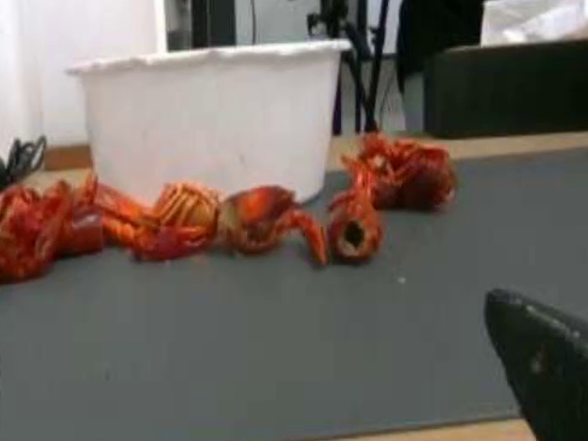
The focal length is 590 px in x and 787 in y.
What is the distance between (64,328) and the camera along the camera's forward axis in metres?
0.26

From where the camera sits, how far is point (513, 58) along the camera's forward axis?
734 mm

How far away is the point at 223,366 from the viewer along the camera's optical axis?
0.751 ft

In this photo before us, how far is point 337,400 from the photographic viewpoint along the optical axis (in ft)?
0.68

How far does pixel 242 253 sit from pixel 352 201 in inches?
2.69

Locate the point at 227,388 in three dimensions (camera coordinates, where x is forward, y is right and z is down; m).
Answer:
(0.213, -0.025, 0.047)

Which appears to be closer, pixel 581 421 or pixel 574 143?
pixel 581 421

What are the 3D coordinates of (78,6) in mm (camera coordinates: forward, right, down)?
(710, -269, -201)

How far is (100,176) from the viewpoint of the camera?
44.8 centimetres

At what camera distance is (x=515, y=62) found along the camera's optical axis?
0.73m

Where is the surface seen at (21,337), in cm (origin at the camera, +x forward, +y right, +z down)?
(25.4, -12.7, 4.1)

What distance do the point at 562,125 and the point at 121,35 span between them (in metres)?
0.53

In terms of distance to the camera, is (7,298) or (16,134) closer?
(7,298)

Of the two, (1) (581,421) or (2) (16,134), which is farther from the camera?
(2) (16,134)

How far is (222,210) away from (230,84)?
0.07 m

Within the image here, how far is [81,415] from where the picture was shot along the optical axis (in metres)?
0.20

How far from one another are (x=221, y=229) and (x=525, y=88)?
0.50m

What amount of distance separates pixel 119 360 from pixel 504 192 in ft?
1.12

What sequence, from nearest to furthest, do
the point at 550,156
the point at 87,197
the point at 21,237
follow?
the point at 21,237
the point at 87,197
the point at 550,156

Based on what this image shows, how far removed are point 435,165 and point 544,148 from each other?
0.29 m

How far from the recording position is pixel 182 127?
400mm

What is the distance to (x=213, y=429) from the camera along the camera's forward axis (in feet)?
0.62

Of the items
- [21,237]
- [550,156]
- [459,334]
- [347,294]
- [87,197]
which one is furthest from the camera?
[550,156]
